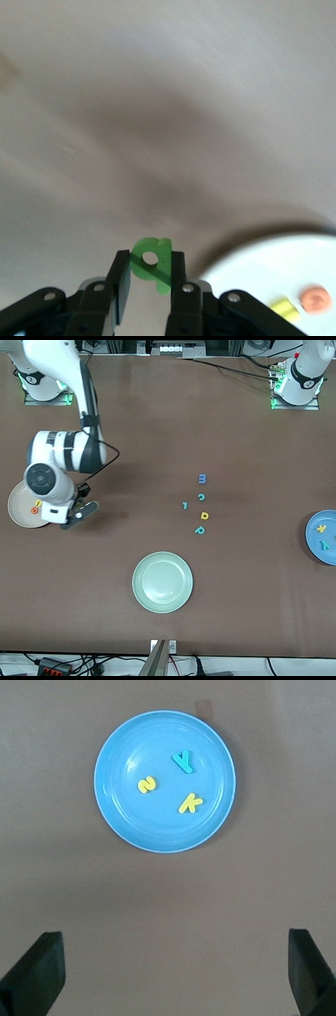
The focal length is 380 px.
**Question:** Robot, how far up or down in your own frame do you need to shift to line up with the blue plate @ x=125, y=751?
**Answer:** Up 3.5 inches.

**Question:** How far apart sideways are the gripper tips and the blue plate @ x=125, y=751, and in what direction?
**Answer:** Left 3.9 inches.

